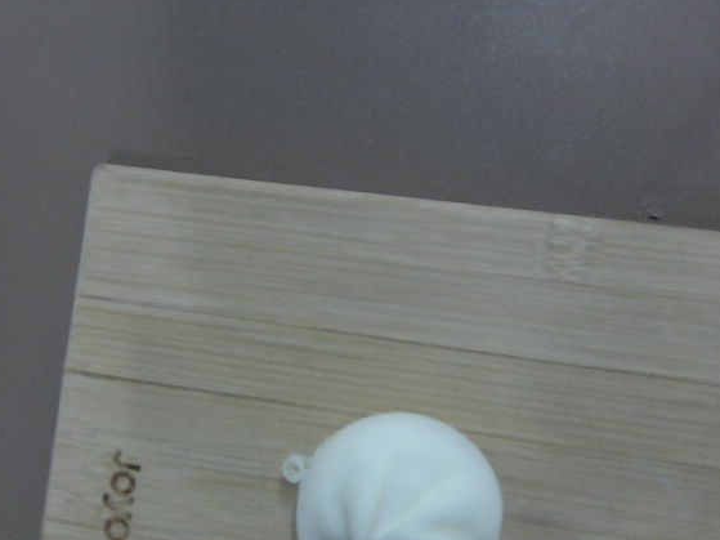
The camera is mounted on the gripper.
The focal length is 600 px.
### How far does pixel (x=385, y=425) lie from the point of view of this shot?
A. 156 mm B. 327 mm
A.

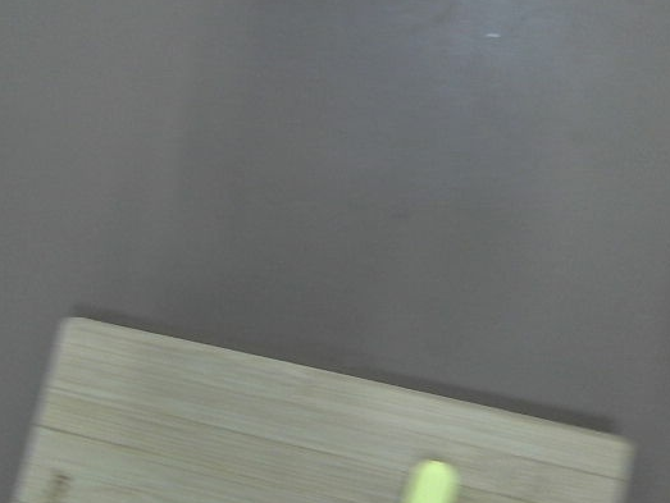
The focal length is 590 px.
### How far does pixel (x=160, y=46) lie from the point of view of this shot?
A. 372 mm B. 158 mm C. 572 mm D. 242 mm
A.

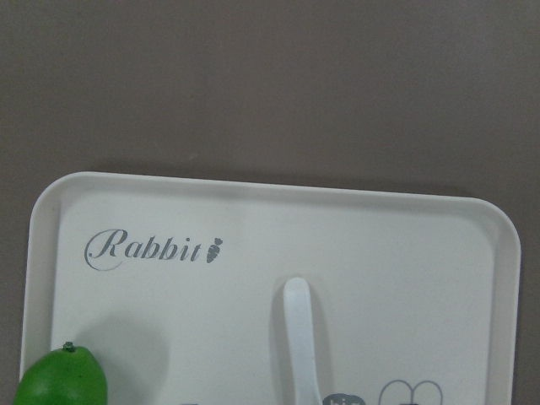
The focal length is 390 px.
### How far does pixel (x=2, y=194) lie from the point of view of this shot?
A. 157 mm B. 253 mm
B.

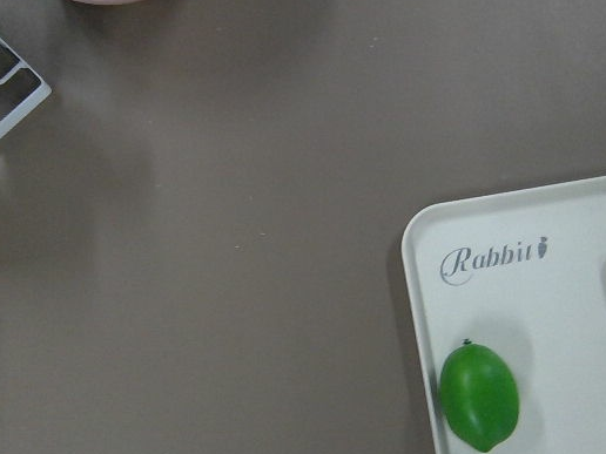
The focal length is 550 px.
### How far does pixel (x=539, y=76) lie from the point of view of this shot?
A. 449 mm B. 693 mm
A.

